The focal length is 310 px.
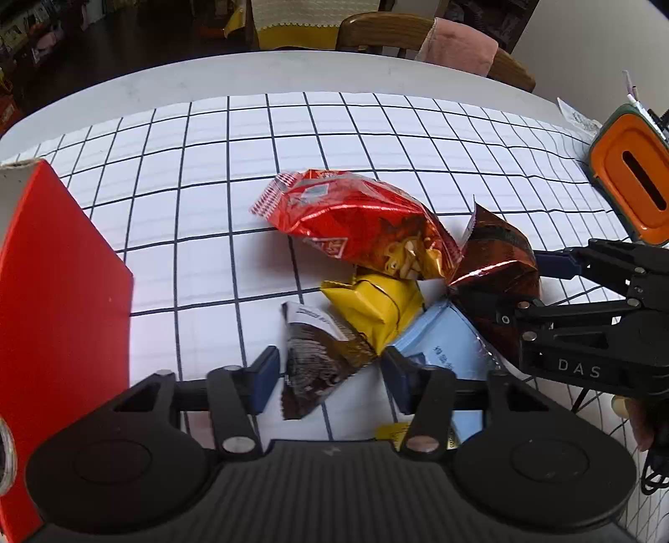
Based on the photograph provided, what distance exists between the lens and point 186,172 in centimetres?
21.4

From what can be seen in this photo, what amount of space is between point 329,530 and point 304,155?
245 millimetres

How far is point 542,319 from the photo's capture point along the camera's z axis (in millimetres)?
136

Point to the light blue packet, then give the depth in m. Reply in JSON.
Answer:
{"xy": [443, 338], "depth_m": 0.160}

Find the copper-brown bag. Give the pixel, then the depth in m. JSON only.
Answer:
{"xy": [501, 255], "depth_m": 0.155}

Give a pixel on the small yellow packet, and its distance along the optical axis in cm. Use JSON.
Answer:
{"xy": [395, 430], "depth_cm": 15.0}

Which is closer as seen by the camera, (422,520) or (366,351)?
(422,520)

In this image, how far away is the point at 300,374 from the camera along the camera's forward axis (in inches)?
5.74

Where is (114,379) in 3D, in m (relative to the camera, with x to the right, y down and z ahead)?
(-0.114, 0.053, 0.129)

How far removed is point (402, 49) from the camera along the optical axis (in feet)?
1.644

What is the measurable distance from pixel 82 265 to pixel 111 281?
33mm

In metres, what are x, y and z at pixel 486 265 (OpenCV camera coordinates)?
(0.083, -0.007, 0.153)

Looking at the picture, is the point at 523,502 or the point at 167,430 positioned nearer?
the point at 523,502

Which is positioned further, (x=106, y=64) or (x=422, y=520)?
(x=106, y=64)

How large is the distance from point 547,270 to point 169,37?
2.821 m

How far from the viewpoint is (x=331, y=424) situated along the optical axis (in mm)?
158

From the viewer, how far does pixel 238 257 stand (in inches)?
7.53

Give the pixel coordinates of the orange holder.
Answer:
(631, 176)

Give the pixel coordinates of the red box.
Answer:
(54, 301)

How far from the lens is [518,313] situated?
5.91 inches

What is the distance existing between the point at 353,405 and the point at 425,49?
65.0 cm

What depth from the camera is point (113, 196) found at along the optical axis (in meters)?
0.196
